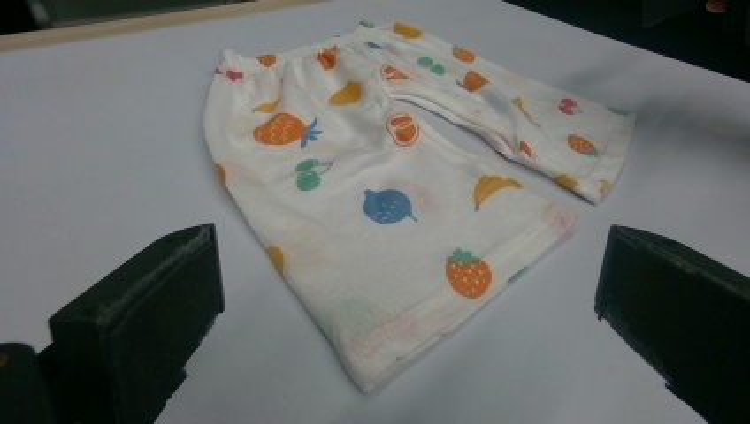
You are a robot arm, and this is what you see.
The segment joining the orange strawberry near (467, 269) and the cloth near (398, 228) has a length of 4.2 centimetres.
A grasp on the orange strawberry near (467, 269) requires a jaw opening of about 2.3 centimetres.
